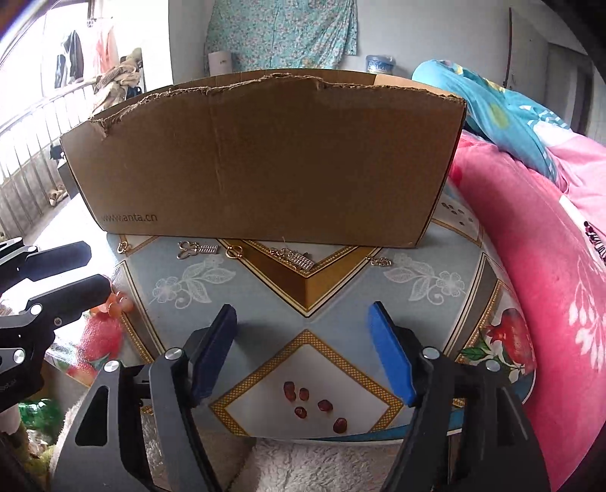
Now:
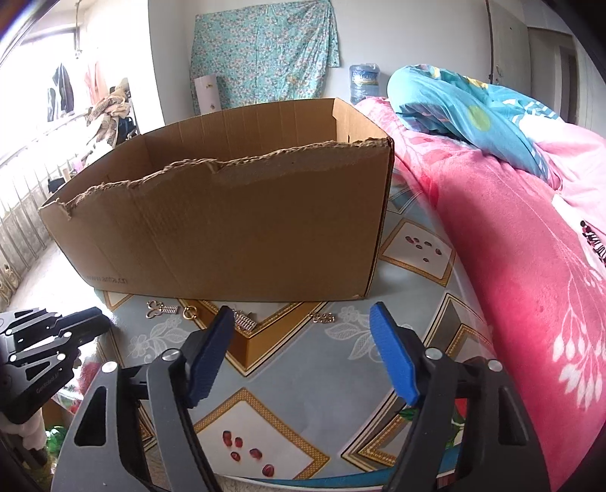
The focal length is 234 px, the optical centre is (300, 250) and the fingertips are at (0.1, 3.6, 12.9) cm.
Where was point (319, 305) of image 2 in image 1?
[375, 250]
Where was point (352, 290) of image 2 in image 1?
[407, 237]
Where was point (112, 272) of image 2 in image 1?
[140, 207]
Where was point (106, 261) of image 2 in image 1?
[137, 193]
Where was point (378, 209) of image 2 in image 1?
[446, 159]
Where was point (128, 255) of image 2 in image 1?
[172, 182]
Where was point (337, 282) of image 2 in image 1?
[394, 229]
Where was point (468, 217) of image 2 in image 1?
[490, 197]
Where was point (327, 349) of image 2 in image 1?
[387, 290]
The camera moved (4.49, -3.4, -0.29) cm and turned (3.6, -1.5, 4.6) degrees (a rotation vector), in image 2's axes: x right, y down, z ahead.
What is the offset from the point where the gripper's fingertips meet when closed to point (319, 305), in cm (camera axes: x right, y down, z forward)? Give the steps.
Match in image 1: (375, 250)
Lens distortion: small
Without the rotation = (375, 250) rotated by (-3.6, 1.5, -4.6) degrees = (382, 258)
Parallax in x = 382 - 319 = 63 px
Pixels from centre = 382 - 300 = 82 px
Depth = (focal length * move right - pixels from centre * move ahead) / parallax = (234 * 4.49 - 82 * (-0.29)) / 63 = (1050.66 - (-23.78)) / 63 = 1074.44 / 63 = 17.1 cm
Right of the camera: about 1.5 cm
Down from the camera: about 4.1 cm
From the fingertips = (right, down, depth) - fingertips = (1.5, 4.1, 17.1) - (0.1, 3.6, 12.9) = (1.4, 0.5, 4.2) cm
Is that point where the fingertips would close? no
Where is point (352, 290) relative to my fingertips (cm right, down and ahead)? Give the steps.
Match in image 1: (407, 237)
Lens distortion: too large to triangulate
Depth: about 15.7 cm
Right of the camera = (x - centre x) * depth / focal length = (352 - 300) * 15.7 / 234 = 3.5 cm
Down from the camera = (y - centre y) * depth / focal length = (290 - 250) * 15.7 / 234 = 2.7 cm
From the fingertips = (right, down, depth) - fingertips = (3.5, 2.7, 15.7) - (0.1, 3.6, 12.9) = (3.4, -0.9, 2.8) cm
Is that point where the fingertips would close? no
